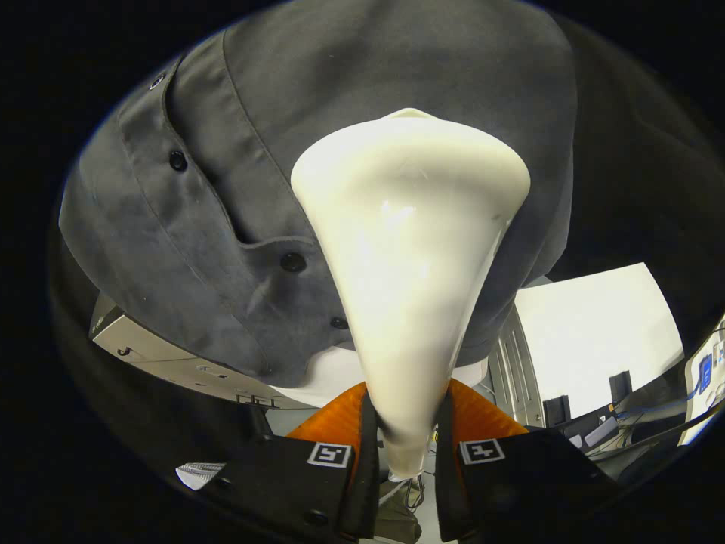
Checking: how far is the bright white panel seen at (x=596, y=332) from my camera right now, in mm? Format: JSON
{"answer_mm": 368}
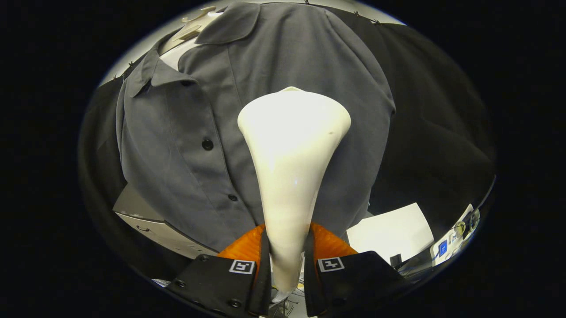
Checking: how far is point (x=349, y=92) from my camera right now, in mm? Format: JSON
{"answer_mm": 121}
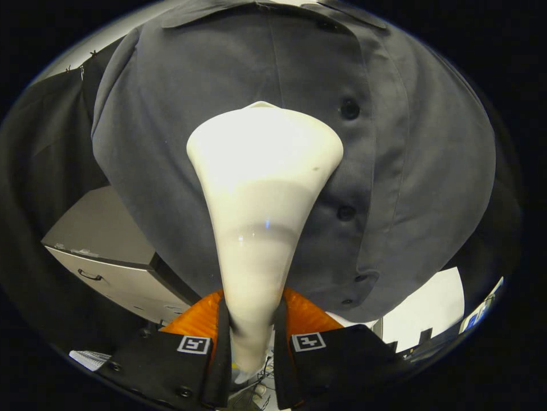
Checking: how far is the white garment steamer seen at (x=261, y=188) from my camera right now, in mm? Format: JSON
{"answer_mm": 101}
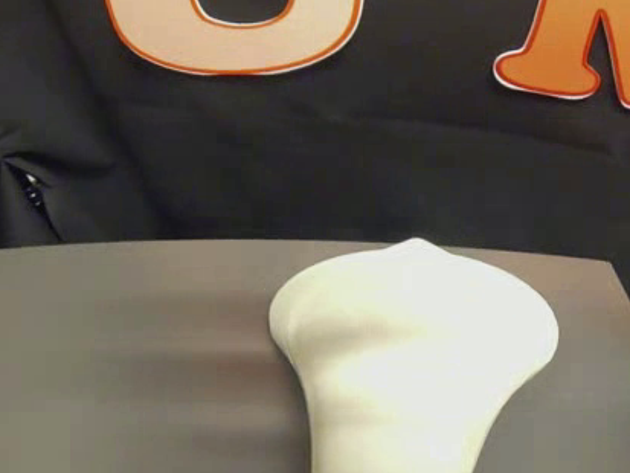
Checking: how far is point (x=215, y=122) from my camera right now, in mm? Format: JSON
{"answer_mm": 628}
